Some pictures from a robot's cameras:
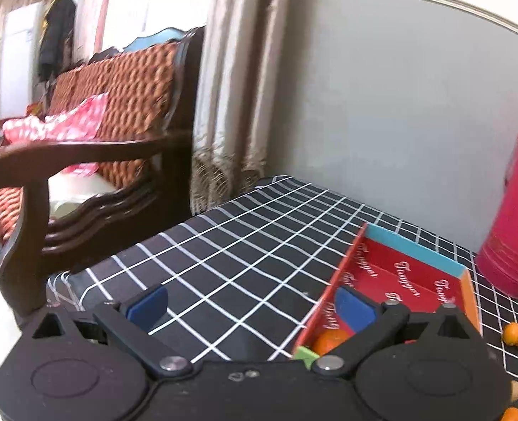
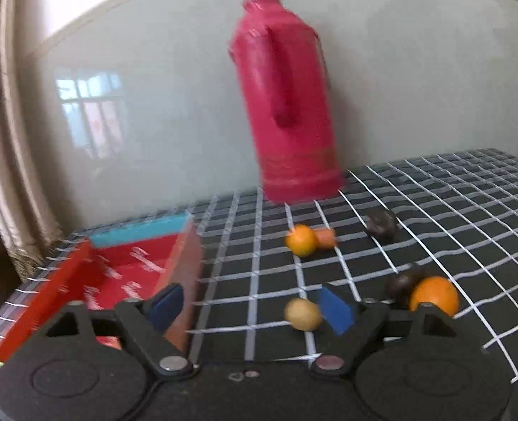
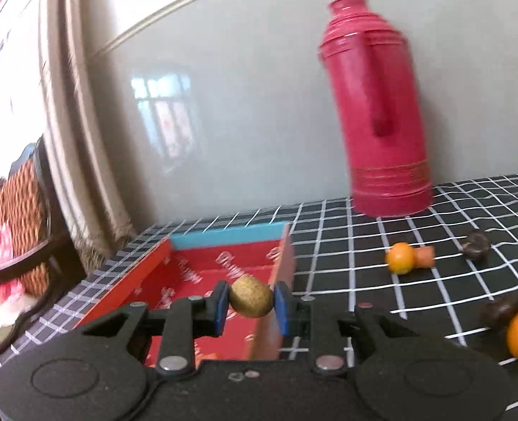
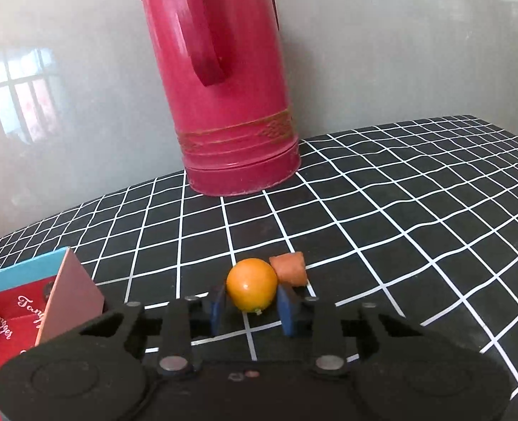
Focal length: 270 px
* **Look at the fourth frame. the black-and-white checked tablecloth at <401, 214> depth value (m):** 0.219
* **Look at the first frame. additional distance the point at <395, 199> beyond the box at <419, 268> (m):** 0.241
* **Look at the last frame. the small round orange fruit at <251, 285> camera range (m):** 0.145
